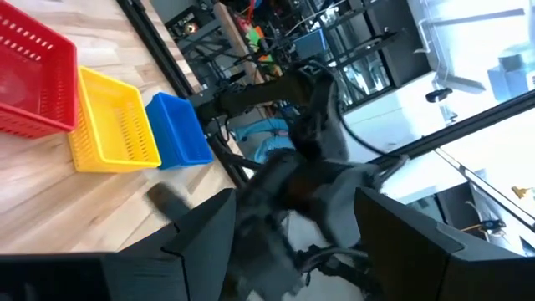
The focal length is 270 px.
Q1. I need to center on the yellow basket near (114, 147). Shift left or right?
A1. Confirmed: left.

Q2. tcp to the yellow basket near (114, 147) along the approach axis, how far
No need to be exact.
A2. Roughly 33 cm.

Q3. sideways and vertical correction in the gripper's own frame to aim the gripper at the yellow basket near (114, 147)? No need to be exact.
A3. Go 28 cm to the left and 9 cm down.

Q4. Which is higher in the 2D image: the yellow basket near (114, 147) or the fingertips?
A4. The yellow basket near (114, 147) is higher in the 2D image.

